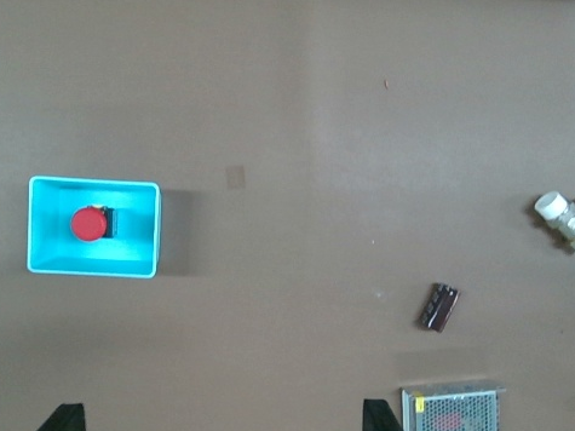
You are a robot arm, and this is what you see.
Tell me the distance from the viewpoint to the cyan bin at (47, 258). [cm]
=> 54.5 centimetres
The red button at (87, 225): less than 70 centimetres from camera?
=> yes
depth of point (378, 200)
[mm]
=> 624 millimetres
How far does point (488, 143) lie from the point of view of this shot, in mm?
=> 641 millimetres
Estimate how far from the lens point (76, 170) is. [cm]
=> 57.4 centimetres
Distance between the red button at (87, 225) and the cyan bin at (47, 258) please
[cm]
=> 8.9 centimetres
